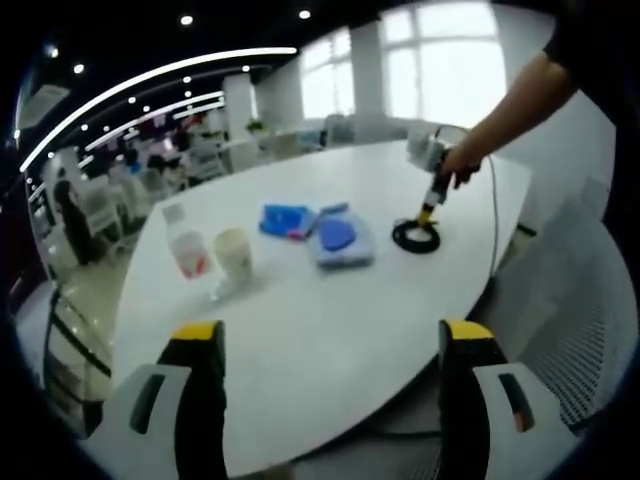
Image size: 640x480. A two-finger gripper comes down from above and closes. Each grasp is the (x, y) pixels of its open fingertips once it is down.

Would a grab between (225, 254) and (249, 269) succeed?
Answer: No

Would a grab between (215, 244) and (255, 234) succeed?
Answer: No

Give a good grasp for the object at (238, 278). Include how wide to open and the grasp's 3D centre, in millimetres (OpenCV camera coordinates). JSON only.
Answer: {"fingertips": [[212, 262], [256, 245]], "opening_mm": 86, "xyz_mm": [-164, 32, 344]}

